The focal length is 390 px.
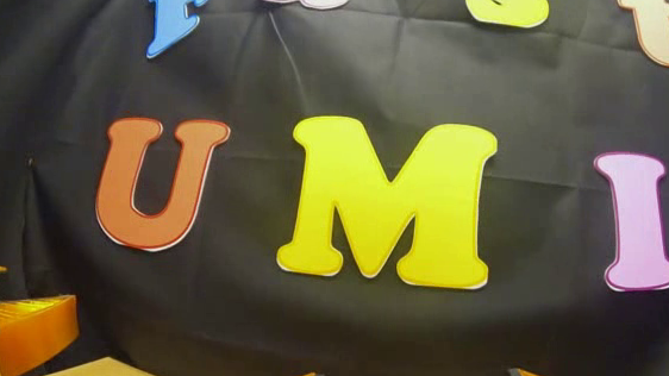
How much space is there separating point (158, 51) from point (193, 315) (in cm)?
65.9

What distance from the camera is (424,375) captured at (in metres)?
0.58

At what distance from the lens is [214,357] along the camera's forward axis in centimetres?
65.9

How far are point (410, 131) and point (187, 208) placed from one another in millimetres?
446

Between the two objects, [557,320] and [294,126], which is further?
[294,126]

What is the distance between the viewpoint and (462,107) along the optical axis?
0.67 meters

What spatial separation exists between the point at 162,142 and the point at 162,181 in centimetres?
9.4

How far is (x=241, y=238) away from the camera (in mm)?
671

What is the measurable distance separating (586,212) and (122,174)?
0.92m

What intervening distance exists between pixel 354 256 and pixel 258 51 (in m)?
0.51

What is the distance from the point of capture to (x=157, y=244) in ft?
2.26

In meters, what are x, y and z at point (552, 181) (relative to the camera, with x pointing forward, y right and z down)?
(0.594, 0.382, -0.017)

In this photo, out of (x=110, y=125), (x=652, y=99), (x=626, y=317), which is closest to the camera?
(x=626, y=317)

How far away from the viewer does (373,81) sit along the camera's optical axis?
706mm

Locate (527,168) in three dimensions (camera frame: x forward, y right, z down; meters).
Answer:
(0.608, 0.337, -0.043)

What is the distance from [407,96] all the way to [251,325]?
555 millimetres

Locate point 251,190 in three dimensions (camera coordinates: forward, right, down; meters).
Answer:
(0.688, -0.152, 0.005)

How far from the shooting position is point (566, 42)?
0.68 meters

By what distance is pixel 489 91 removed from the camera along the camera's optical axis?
66.9 cm

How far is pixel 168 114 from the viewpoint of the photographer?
2.449 ft

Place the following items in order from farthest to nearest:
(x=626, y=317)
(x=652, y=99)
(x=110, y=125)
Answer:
(x=110, y=125) → (x=652, y=99) → (x=626, y=317)

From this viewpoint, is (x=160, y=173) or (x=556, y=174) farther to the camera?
(x=160, y=173)
